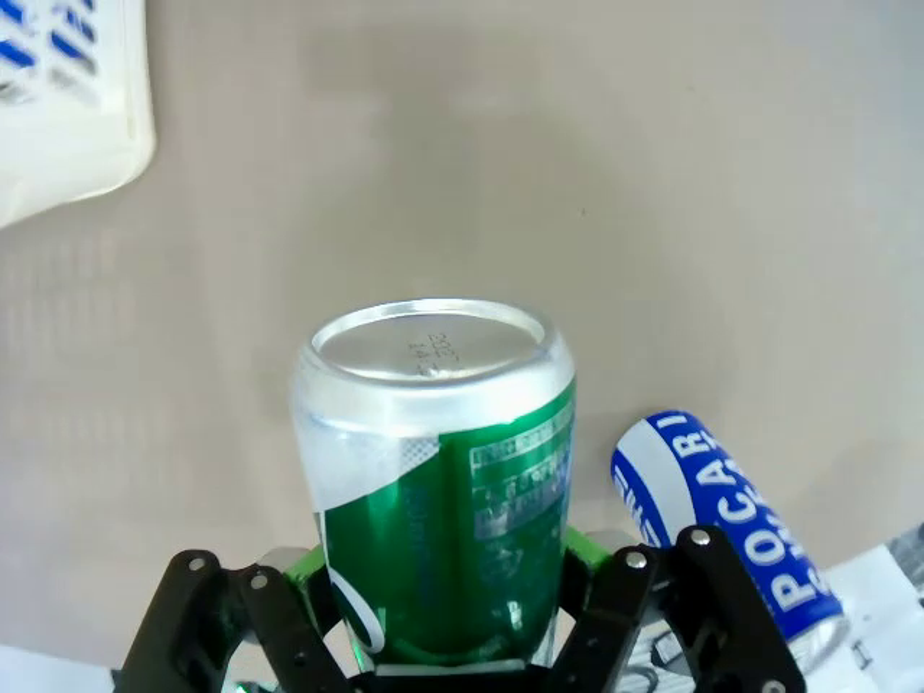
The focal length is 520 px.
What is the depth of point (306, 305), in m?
0.194
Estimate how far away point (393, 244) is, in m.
0.189
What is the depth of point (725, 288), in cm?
21.5
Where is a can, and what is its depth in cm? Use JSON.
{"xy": [435, 403], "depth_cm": 8.3}
